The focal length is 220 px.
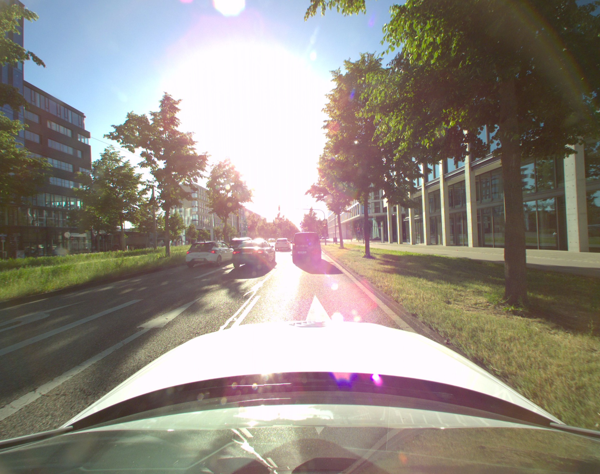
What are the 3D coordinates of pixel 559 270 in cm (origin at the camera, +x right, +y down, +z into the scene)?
(858, 115, 754)

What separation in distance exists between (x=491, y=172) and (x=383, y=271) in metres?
19.7

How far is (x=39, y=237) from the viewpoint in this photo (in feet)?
124

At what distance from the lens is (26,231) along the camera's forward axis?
35922 millimetres

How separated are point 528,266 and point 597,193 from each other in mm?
25810

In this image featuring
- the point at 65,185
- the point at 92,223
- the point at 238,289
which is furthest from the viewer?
the point at 65,185

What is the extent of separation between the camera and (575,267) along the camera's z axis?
314 inches

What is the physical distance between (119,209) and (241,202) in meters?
11.6

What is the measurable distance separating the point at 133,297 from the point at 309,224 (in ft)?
236

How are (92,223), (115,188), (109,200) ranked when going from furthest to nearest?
(92,223) → (115,188) → (109,200)

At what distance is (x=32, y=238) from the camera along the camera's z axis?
36.5m

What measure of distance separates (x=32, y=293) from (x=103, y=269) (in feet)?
11.0

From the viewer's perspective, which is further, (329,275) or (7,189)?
(7,189)

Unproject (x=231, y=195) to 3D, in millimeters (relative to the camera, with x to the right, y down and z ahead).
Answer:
(-8130, -4467, 25163)

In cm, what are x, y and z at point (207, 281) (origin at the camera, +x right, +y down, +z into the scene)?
(-360, 169, 832)

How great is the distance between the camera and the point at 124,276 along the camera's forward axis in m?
9.23

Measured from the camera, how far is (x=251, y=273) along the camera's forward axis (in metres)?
9.81

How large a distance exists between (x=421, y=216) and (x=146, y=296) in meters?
33.1

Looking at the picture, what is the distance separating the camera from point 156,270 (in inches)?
433

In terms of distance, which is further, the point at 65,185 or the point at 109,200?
the point at 65,185

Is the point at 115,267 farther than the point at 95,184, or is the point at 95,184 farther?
the point at 95,184

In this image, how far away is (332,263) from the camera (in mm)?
12502

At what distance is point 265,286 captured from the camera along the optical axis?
6.91 m
